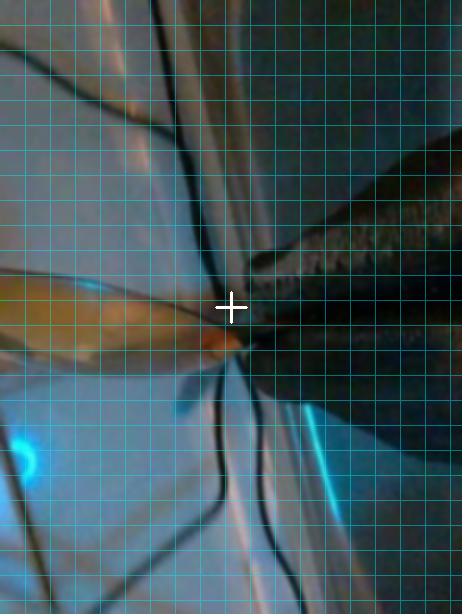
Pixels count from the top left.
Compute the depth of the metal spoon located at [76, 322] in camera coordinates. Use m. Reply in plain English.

It's roughly 0.101 m from the lens.

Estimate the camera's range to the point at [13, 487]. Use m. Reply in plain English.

0.397 m, roughly.

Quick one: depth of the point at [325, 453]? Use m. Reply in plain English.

That's 0.389 m.

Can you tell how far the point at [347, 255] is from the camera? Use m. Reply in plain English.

Somewhere near 0.071 m.

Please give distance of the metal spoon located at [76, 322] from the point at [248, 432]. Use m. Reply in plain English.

Close to 0.371 m.

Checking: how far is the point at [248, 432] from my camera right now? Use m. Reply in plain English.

Around 0.456 m.

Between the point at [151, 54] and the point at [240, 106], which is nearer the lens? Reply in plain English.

The point at [240, 106].

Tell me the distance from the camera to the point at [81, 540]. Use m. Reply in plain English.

0.417 m from the camera.

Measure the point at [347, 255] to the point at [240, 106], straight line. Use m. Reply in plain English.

Roughly 0.332 m.

